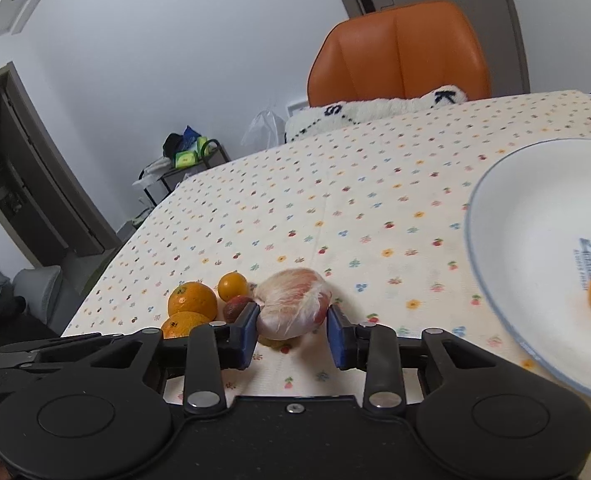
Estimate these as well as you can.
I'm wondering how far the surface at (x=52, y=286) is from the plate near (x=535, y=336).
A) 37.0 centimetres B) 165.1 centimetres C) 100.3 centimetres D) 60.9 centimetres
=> B
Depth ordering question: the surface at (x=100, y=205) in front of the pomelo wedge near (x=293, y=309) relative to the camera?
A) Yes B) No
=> B
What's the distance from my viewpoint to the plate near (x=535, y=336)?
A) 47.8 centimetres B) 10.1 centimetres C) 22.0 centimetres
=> B
